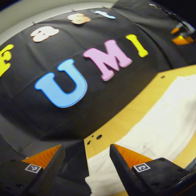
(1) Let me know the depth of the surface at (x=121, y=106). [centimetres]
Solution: 77.8cm
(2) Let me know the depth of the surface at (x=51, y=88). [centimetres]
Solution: 55.4cm
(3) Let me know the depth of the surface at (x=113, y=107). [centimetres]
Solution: 75.2cm
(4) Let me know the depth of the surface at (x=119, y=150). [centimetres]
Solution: 11.0cm
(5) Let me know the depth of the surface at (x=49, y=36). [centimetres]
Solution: 50.0cm
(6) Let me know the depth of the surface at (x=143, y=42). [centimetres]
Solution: 69.4cm
